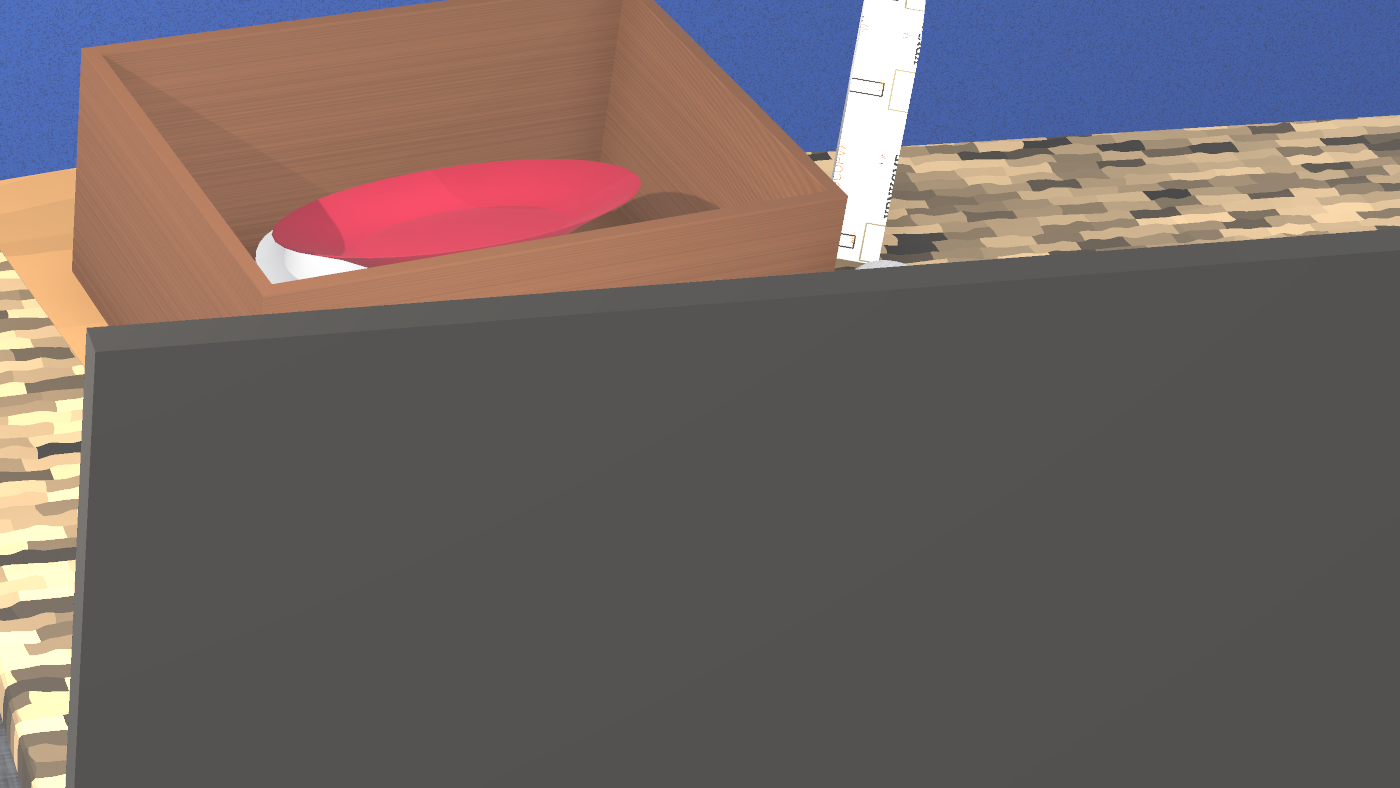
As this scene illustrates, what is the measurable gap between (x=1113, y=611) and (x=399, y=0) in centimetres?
106.1

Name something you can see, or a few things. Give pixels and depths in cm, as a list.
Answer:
- box [875,120]: 243.2 cm

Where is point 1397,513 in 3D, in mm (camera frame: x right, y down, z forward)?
(388, 66, 1958)

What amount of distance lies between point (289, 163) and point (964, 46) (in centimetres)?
80.7

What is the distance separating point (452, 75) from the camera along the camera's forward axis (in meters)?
2.40

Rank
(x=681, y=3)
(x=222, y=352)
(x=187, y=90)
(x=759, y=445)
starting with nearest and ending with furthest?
1. (x=222, y=352)
2. (x=759, y=445)
3. (x=187, y=90)
4. (x=681, y=3)

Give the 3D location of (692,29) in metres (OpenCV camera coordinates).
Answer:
(-0.006, -0.299, 2.888)

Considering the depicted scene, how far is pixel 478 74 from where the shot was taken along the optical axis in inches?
94.94

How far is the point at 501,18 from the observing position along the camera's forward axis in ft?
7.85

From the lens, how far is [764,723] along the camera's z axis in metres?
1.89

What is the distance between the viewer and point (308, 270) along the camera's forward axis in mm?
2350

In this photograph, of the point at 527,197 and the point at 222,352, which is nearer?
the point at 222,352

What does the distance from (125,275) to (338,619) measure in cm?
57.8

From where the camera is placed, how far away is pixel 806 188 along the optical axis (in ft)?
7.41

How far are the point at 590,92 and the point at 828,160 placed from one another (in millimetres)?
226

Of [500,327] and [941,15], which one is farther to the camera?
[941,15]

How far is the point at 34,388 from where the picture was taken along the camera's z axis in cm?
223.4

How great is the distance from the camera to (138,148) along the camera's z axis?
2193mm
